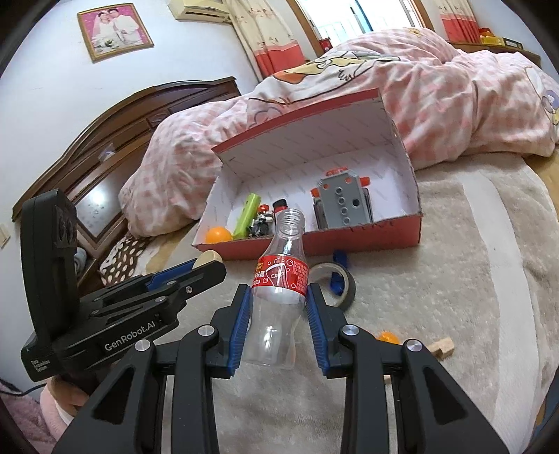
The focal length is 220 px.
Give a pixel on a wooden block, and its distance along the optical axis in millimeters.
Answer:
(442, 348), 101 millimeters

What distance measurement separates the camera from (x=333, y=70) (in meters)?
0.27

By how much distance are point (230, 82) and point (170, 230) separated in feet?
6.29

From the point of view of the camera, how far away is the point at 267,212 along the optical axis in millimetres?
283

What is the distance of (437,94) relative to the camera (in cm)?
18.6

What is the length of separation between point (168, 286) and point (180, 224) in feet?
1.24

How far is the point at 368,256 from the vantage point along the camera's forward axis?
0.20 m

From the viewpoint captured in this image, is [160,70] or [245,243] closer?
[245,243]

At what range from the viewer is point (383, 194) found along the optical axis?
22.8 cm

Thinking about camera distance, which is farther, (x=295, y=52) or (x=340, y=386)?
(x=295, y=52)

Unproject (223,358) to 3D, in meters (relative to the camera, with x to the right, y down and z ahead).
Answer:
(-0.020, 0.044, 0.066)

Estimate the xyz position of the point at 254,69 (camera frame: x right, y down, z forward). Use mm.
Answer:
(-307, -2012, 2031)

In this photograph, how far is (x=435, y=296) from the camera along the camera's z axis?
13.7 centimetres

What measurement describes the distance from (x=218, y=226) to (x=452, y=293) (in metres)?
0.32

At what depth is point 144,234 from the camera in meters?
0.51

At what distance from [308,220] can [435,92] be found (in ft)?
0.87

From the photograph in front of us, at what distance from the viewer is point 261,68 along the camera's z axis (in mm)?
2003

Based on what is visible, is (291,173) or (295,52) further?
(295,52)
